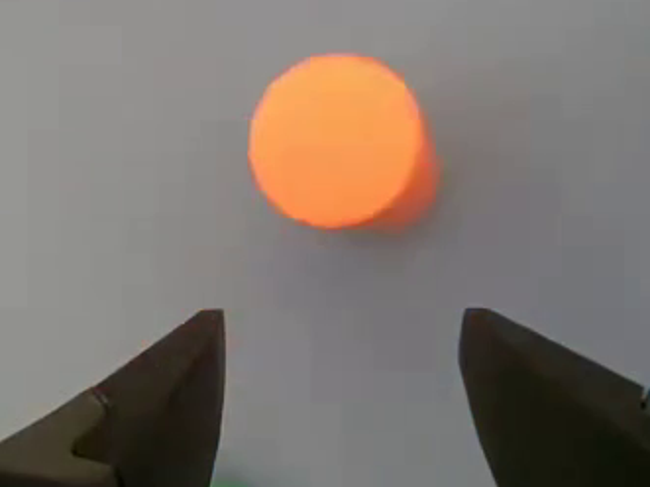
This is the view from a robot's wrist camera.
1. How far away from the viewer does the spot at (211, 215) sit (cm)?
around 17.3 cm
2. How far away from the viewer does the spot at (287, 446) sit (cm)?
around 16.9 cm
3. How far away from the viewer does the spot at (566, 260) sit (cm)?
around 15.4 cm
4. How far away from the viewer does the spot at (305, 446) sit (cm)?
around 16.8 cm
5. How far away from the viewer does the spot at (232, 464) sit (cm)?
around 17.2 cm
